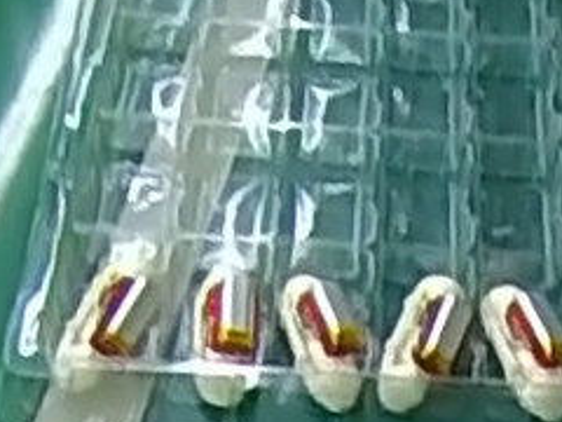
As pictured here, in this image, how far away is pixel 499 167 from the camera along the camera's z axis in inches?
28.78

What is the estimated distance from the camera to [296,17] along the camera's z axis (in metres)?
0.780

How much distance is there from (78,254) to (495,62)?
231 mm

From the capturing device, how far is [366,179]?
0.720 m

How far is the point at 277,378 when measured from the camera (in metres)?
0.621

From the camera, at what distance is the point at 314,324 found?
2.119ft

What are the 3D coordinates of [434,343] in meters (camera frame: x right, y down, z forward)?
(0.062, 0.053, 0.639)

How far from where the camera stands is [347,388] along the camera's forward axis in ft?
2.072

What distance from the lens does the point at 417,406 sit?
0.633 m

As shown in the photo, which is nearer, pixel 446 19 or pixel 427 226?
pixel 427 226

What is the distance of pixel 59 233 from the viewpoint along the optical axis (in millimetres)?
666

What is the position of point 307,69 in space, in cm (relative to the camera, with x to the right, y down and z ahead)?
(1.3, -7.1, 79.3)

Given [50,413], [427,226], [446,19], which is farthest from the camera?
[446,19]

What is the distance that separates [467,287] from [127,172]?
0.549ft

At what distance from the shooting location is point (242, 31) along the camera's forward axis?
77.5 cm

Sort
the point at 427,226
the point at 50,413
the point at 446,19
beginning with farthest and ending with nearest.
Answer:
1. the point at 446,19
2. the point at 427,226
3. the point at 50,413

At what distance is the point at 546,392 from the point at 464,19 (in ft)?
0.719

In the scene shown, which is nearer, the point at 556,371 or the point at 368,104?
the point at 556,371

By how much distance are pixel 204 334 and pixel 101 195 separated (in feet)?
0.305

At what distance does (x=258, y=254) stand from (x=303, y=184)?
6.2 centimetres

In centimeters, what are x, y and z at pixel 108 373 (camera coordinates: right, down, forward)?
(-6.6, 6.3, 63.1)

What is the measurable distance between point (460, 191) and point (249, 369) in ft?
0.461

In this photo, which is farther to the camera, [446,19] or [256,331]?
[446,19]
